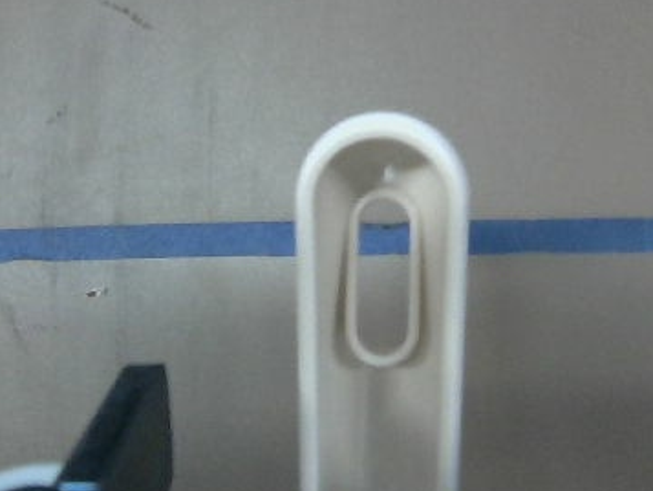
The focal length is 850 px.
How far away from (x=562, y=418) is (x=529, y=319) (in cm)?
2.8

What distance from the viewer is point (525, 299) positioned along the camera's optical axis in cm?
23.8

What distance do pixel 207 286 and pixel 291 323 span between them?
1.06 inches

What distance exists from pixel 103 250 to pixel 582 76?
0.15 m

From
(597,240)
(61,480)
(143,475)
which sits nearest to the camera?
(61,480)

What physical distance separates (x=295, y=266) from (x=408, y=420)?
5.4cm

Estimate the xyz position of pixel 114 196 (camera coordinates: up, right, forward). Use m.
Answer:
(0.015, -0.063, 0.255)

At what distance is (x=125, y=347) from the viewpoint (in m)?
0.25

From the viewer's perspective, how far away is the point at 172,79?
0.836ft

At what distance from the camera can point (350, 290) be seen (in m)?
0.24

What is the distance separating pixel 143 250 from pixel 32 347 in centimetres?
4.3

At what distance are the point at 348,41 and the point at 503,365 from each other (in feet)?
0.34

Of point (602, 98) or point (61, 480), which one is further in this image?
point (602, 98)

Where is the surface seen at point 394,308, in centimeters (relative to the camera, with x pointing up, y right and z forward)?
(-1.8, 1.9, 24.2)

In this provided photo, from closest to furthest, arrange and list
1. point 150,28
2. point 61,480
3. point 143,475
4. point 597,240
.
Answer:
point 61,480 < point 143,475 < point 597,240 < point 150,28

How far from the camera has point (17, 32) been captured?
0.26 meters

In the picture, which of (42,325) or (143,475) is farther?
(42,325)

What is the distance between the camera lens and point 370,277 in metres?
0.24

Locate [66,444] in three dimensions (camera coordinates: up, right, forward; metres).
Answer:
(-0.057, -0.075, 0.252)

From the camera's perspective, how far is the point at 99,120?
25.7 cm

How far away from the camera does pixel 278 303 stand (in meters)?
0.25

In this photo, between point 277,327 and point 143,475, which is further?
point 277,327

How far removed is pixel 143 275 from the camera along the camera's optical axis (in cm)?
25.2
